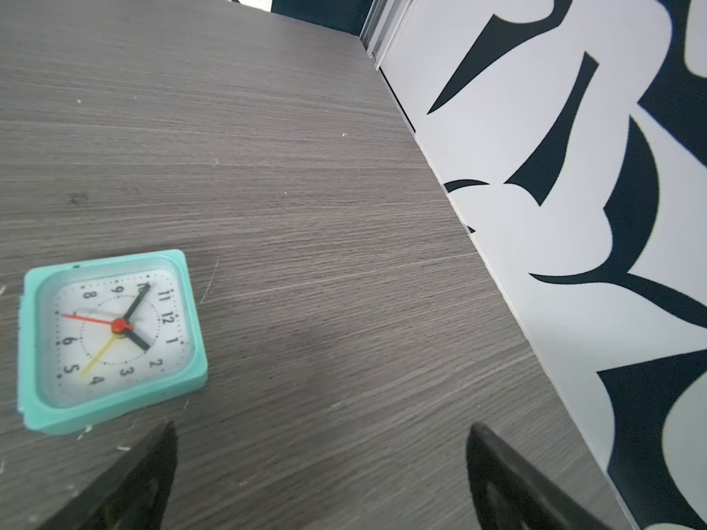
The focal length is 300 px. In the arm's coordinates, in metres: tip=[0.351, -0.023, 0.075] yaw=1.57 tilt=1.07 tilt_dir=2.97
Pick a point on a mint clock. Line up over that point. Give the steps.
Mint clock: pixel (110, 339)
Where the gripper would land: (292, 450)
Gap right in the image: about -0.084 m
Gap up in the image: about 0.032 m
Image right, in the arm's axes = (cos(yaw), sin(yaw)) = (cos(1.57), sin(1.57)) = (0.001, 1.000)
Image up, in the arm's axes = (-sin(yaw), cos(yaw)) = (-1.000, 0.001)
Move = gap right * image right + gap up * image up = -0.084 * (0.001, 1.000) + 0.032 * (-1.000, 0.001) = (-0.032, -0.084) m
Goal = tip + move = (0.351, -0.023) + (-0.032, -0.084) = (0.319, -0.107) m
Distance to move = sqrt((-0.032)^2 + (-0.084)^2) = 0.090 m
Already lined up (within 0.02 m)? 0.090 >= 0.02, so no
